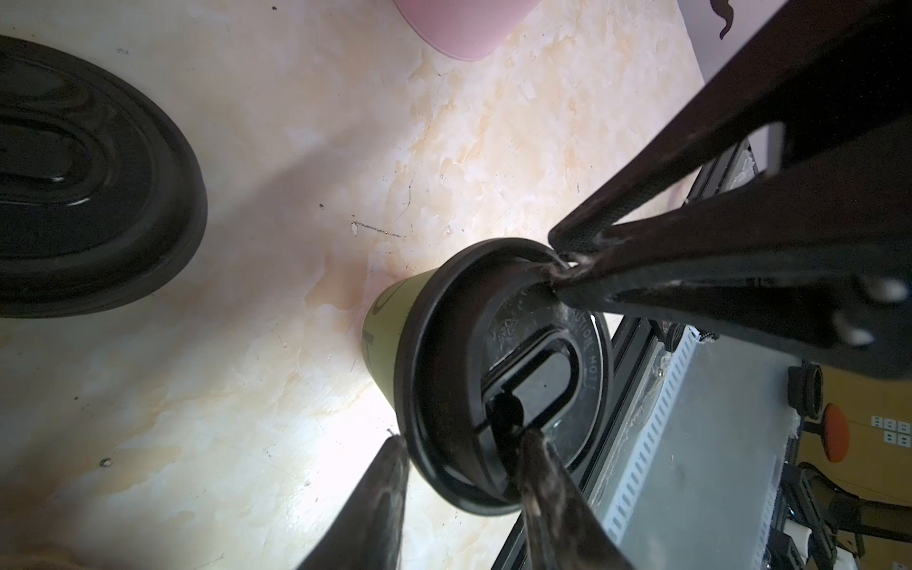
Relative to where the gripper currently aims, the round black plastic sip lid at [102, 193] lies one hundred twenty millimetres left and sixty-one millimetres up.
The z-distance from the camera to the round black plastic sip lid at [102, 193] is one hundred seven millimetres.
